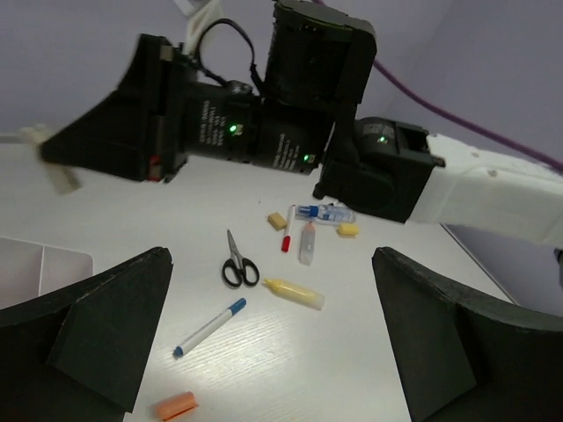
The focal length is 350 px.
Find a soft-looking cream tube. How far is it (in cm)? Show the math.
Location: (305, 296)
Endpoints: (265, 282), (323, 303)
Apparent span = √((323 − 265)² + (303 − 282)²) = 62 px
Physical span ≈ 10.0 cm
Distance = focal length × physical span / apparent span = 350 × 10.0 / 62 = 56.5 cm
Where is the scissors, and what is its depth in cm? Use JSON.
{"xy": [237, 263], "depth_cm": 54.9}
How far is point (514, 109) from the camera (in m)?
0.735
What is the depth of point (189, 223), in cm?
57.3
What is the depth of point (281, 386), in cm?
44.0
